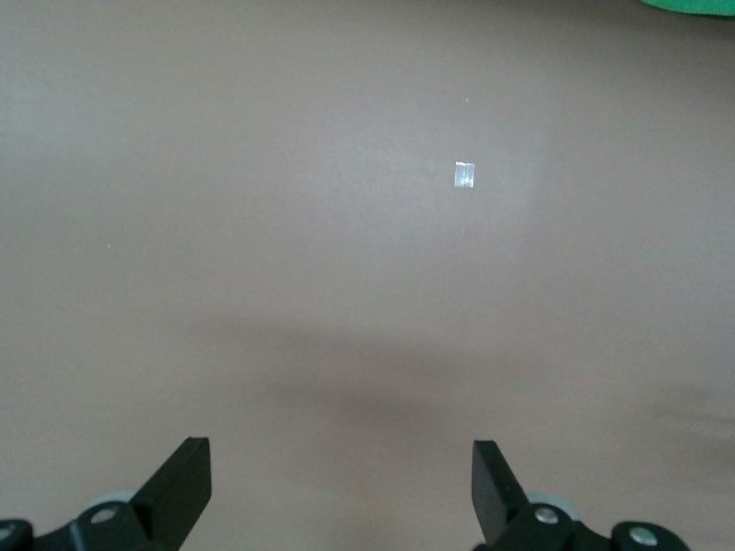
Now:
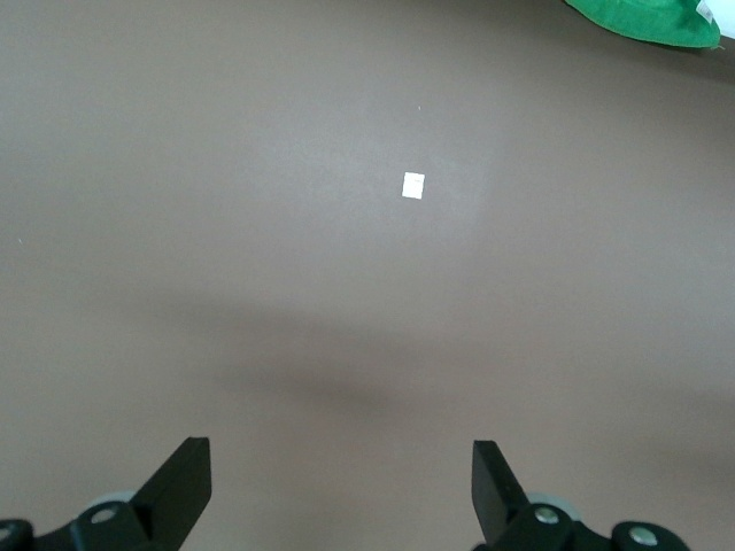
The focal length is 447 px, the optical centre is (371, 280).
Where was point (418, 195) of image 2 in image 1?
[470, 184]
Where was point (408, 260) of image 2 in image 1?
[462, 247]
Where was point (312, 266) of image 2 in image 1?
[370, 257]
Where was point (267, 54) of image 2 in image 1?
[320, 60]
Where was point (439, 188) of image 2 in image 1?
[490, 176]
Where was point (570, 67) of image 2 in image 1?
[616, 48]
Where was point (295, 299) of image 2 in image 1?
[355, 289]
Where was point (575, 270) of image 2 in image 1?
[632, 250]
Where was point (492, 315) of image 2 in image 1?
[548, 298]
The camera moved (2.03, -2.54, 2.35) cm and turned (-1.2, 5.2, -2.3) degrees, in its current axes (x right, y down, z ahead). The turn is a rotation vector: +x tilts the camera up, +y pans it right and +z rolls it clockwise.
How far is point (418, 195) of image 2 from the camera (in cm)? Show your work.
Match in image 1: (470, 184)
Lens distortion: small
Corrected for the turn = (470, 184) rotated by (1.2, -5.2, 2.3) degrees = (432, 179)
Parallax in y = 179 − 195 = -16 px
Pixels from centre = 179 − 280 = -101 px
Depth = (focal length × move down − pixels from centre × move ahead) / parallax = (447 × (-2.54) − (-101) × 2.35) / (-16) = (-1135.38 − (-237.35)) / (-16) = -898.03 / (-16) = 56.1 cm
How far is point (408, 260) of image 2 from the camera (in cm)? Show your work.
Match in image 1: (462, 247)
Lens distortion: small
Corrected for the turn = (462, 247) rotated by (1.2, -5.2, 2.3) degrees = (422, 241)
Parallax in y = 241 − 260 = -19 px
Pixels from centre = 241 − 280 = -39 px
Depth = (focal length × move down − pixels from centre × move ahead) / parallax = (447 × (-2.54) − (-39) × 2.35) / (-19) = (-1135.38 − (-91.65)) / (-19) = -1043.73 / (-19) = 54.9 cm
